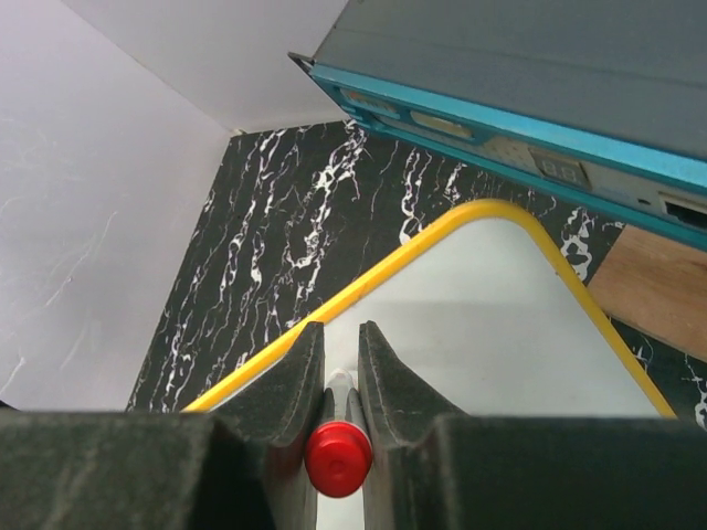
Which is nearer to us in this shot, the marker @ (337, 455) or point (7, 200)?
Answer:
marker @ (337, 455)
Which is the more distant of point (283, 271) and point (589, 179)?
Answer:
point (283, 271)
camera distance: point (640, 275) less than point (657, 128)? (yes/no)
Answer:
no
Report the point-to-point distance between the marker @ (337, 455) and point (589, 179). Measure in cm.
Answer:
10.3
Which one's nearer, point (681, 73) or point (673, 309)?
Answer:
point (681, 73)
Any idea how far point (283, 271) is from point (7, 200), in cm?
Answer:
36.0
What is the true 3D distance from point (673, 309) to point (681, 73), in cm?
Answer:
30.2
